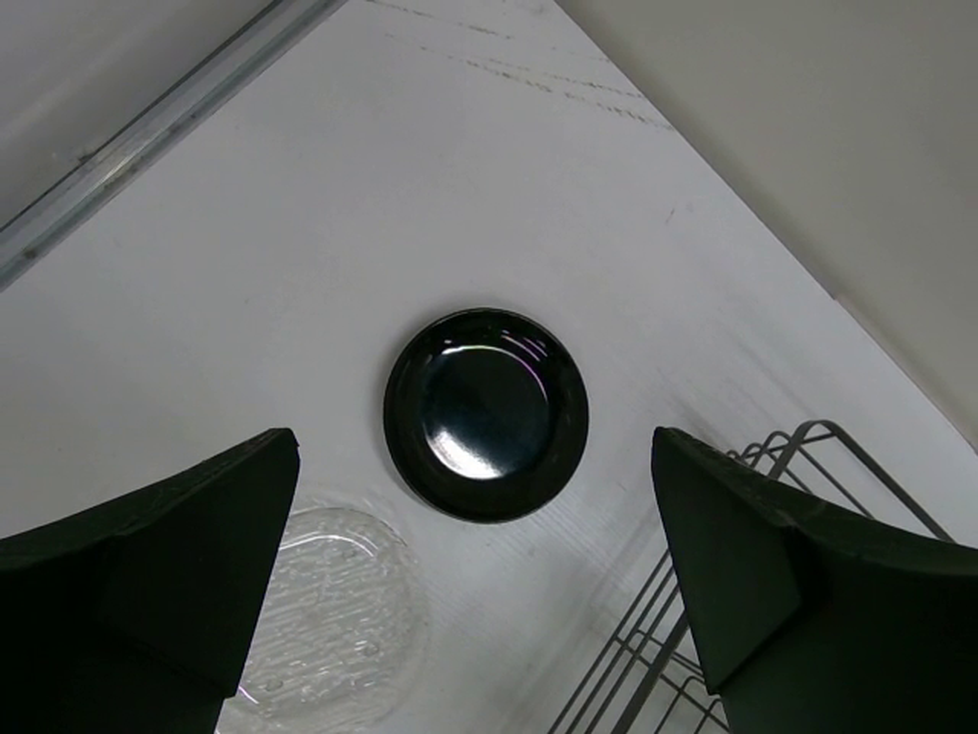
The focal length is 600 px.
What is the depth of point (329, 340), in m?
0.41
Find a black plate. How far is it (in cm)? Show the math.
Pixel: (486, 398)
Edge pixels: (485, 309), (485, 522)
Size in the image = 522 - 309 = 213 px
True size ~ 14.8 cm
Distance = focal length * true size / size in the image = 600 * 14.8 / 213 = 41.7 cm
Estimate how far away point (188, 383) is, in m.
0.38
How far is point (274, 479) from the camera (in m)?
0.14
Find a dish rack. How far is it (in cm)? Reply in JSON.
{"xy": [644, 684], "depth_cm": 33.4}
